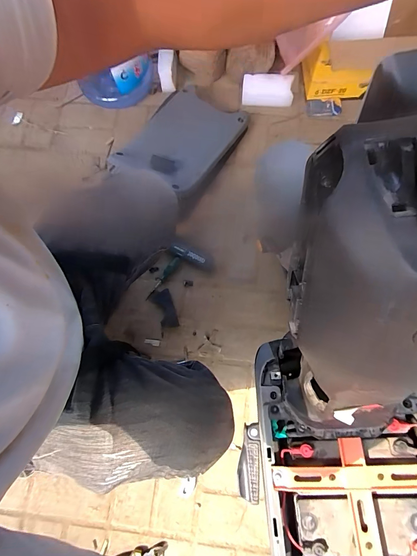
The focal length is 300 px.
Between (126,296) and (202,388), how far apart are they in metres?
0.489

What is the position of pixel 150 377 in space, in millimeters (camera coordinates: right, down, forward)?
(-83, 143, 423)

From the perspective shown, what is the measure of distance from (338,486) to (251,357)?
37.7 centimetres

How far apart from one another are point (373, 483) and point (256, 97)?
1055mm

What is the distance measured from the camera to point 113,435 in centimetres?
37.0

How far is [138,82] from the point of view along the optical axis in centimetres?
96.0

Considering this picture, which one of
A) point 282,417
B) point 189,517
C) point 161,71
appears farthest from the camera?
point 161,71

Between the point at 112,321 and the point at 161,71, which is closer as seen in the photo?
the point at 112,321

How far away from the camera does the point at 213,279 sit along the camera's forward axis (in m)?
0.829

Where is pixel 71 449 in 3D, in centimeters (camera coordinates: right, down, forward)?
(-18.3, 22.9, 39.2)

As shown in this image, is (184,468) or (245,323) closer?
(184,468)

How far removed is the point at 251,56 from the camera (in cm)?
95.2

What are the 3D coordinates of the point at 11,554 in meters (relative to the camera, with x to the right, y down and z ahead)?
(-0.125, 0.176, 0.184)

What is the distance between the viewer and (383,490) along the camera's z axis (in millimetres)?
404

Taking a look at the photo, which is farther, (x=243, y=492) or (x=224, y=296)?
(x=224, y=296)

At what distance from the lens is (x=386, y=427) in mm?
421

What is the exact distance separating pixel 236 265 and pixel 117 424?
0.542m

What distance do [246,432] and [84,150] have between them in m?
0.931

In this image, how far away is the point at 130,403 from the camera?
0.397m

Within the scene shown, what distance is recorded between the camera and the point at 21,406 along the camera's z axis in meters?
0.240

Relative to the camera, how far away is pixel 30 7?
18.1 centimetres

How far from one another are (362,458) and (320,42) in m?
0.968

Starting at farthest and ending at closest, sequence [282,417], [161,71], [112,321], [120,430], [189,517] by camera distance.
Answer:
[161,71] → [112,321] → [189,517] → [282,417] → [120,430]
